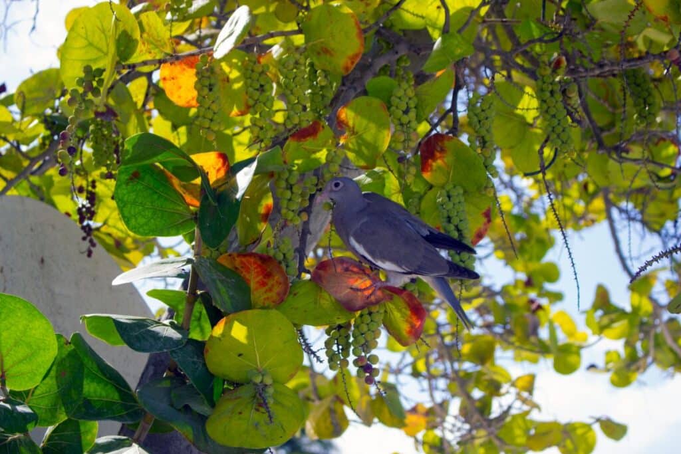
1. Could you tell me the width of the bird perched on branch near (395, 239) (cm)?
9.7 cm
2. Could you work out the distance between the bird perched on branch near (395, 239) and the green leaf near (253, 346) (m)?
They're about 0.399 m apart.
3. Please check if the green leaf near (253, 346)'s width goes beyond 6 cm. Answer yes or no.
yes
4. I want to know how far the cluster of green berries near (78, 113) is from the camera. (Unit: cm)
Looks like 157.1 cm.
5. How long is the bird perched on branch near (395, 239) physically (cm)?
Approximately 30.7 cm.
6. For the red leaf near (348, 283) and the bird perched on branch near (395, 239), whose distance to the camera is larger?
The farther one is the bird perched on branch.
